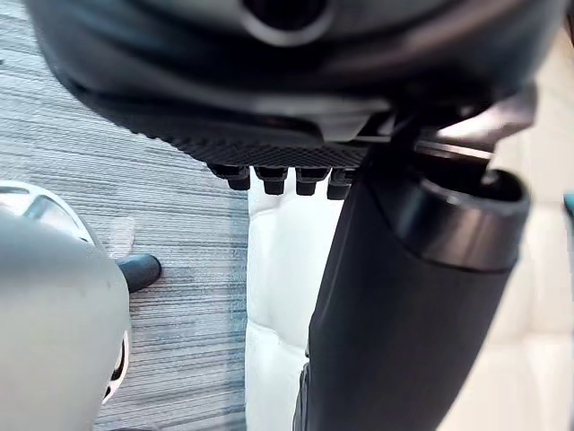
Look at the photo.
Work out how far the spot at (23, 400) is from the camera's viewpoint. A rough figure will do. Estimated at 14 cm.
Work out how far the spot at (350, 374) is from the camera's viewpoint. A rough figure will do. Estimated at 6 cm.
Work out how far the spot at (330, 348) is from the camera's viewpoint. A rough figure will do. Estimated at 6 cm.
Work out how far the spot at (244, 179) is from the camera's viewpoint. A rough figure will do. Estimated at 12 cm.
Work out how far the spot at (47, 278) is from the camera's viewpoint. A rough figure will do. Estimated at 16 cm.
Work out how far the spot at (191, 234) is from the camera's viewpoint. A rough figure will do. Estimated at 59 cm.
